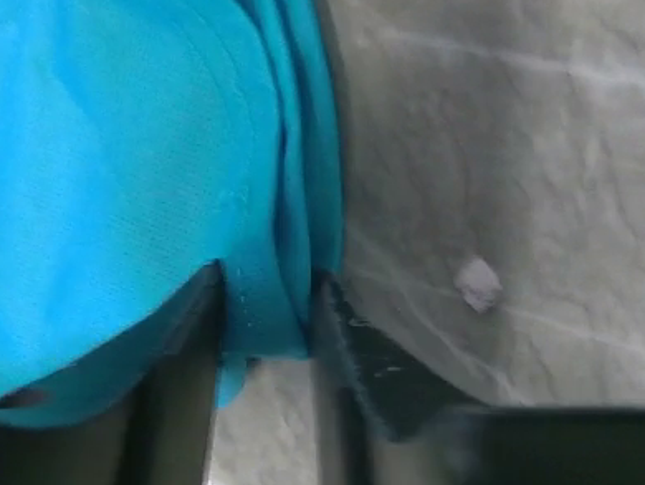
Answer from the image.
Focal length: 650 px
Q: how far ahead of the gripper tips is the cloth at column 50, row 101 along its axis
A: About 5 centimetres along the axis.
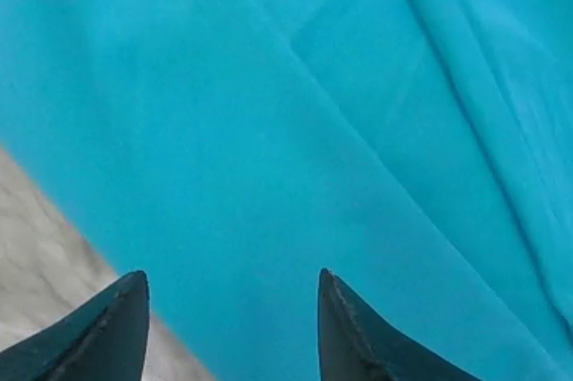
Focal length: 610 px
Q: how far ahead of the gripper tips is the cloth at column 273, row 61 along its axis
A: About 12 centimetres along the axis.
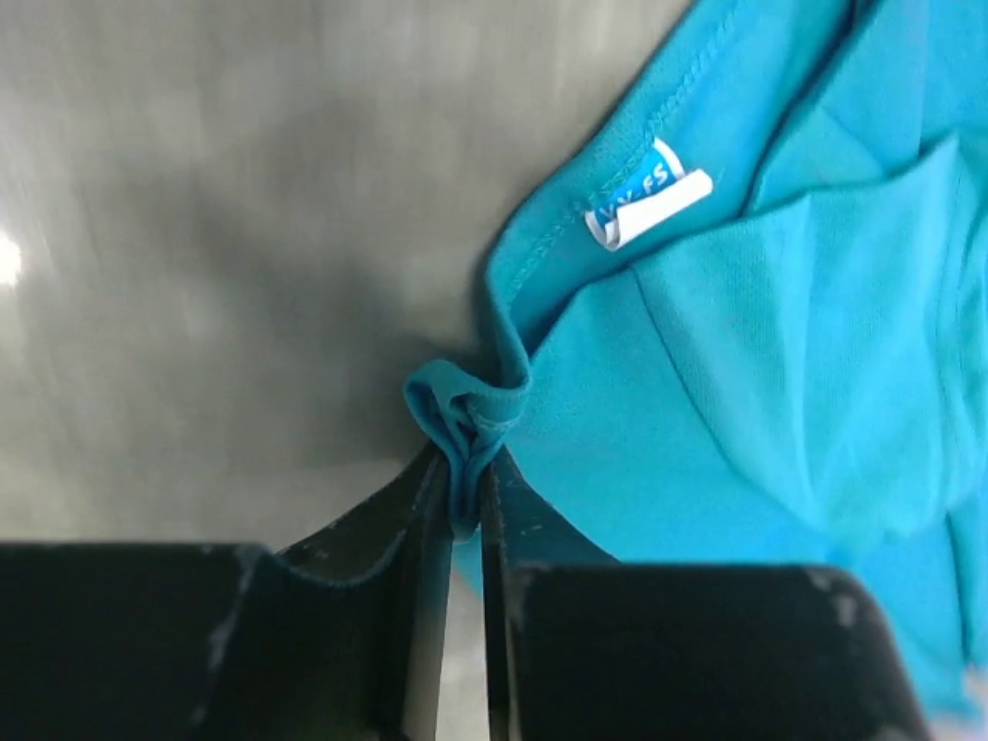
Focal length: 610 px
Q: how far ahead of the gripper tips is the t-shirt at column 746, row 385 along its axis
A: About 3 centimetres along the axis.
